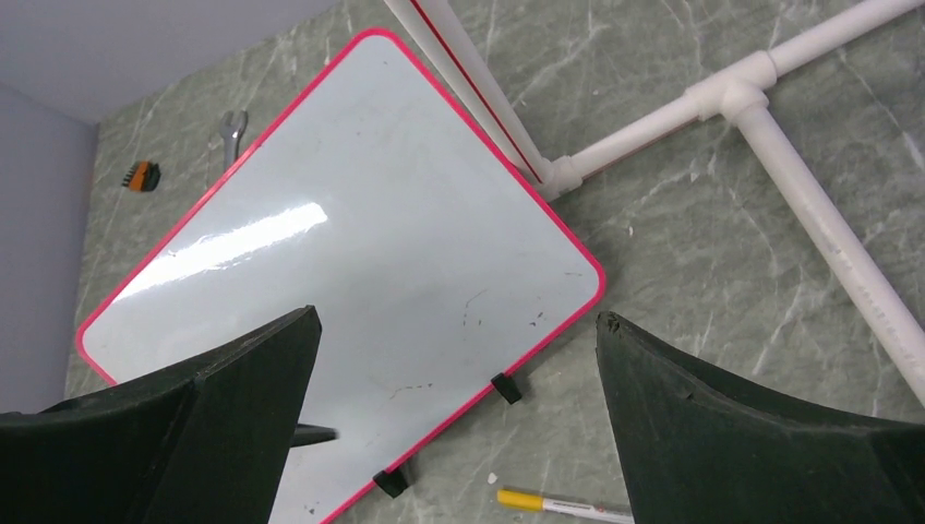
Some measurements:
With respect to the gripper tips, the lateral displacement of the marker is 51mm to the right.
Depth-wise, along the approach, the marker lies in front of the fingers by 24mm.
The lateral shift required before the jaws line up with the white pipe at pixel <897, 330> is 305mm to the right.
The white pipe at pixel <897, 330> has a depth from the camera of 330mm.
